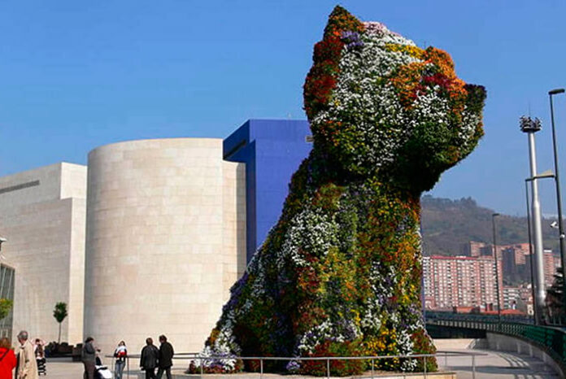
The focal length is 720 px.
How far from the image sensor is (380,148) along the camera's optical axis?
1526 centimetres

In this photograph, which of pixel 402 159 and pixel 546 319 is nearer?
pixel 402 159

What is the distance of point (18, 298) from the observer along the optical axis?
5719 centimetres

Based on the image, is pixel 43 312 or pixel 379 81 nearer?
pixel 379 81

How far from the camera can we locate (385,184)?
15.4 m

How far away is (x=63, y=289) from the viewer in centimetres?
5275

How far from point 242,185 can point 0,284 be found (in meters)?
26.9

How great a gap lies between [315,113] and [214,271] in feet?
81.8

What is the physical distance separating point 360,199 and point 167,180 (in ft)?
83.0

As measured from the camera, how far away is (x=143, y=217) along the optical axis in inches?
1534

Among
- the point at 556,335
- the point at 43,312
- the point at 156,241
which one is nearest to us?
the point at 556,335

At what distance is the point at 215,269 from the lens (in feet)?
129

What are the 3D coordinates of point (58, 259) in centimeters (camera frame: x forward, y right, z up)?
(5353, -1666, -517)

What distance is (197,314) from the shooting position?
3853cm

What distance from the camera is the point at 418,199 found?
1578 cm

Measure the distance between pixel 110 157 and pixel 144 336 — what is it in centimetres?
1018

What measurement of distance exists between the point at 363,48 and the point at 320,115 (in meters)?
1.80

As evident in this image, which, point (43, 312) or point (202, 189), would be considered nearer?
point (202, 189)

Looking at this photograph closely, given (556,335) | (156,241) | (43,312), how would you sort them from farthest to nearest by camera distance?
(43,312)
(156,241)
(556,335)

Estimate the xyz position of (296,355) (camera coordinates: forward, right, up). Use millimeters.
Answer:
(14844, 277, -3428)

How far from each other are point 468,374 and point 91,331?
2575 cm

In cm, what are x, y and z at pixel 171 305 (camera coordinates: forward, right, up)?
(3834, -591, -617)

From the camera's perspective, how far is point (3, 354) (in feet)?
30.9
